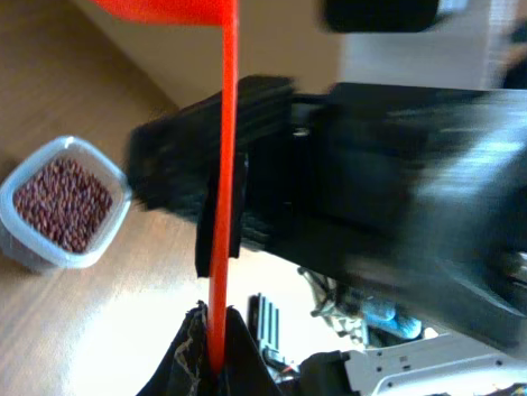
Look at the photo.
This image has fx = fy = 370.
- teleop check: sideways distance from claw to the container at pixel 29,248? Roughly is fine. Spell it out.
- Eighteen centimetres to the left.
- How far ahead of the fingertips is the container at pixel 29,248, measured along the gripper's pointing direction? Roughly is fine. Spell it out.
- Twenty-one centimetres.
